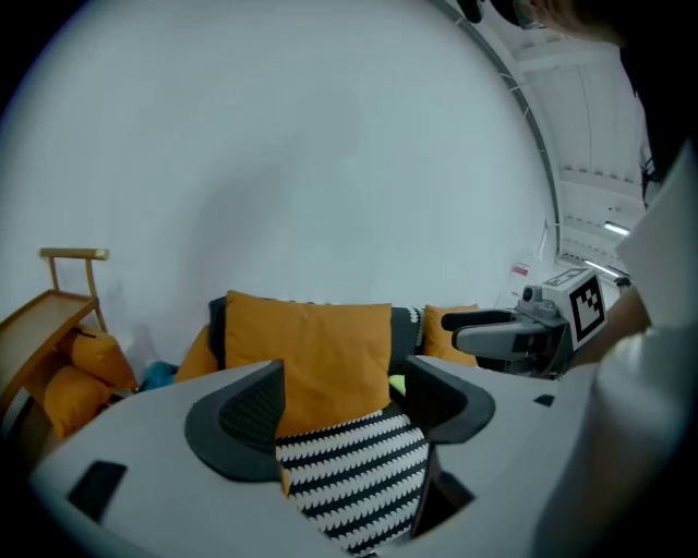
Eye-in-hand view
What's the z-distance of the spot at column 205, row 208 from the camera?
Its depth is about 13.2 inches.
What's the z-distance of the spot at column 191, row 252 from the camera?
Its depth is about 14.0 inches.
What's the z-distance of the spot at column 274, row 289 from the camera?
Its depth is about 19.0 inches.
What's the z-distance of the spot at column 311, row 144 from the camera?
Its depth is about 14.9 inches.
What's the z-distance of the spot at column 378, row 142 from the camera?
Its depth is about 17.3 inches.
What's the z-distance of the spot at column 384, row 348 from the camera?
Its depth is about 18.5 inches.
How far away does the spot at column 253, row 249 sit from the point where this was shot?
Close to 16.7 inches.
Give the 3D distance separating the spot at column 311, row 144 and the spot at column 205, row 208.
My estimate is 13.2 inches.
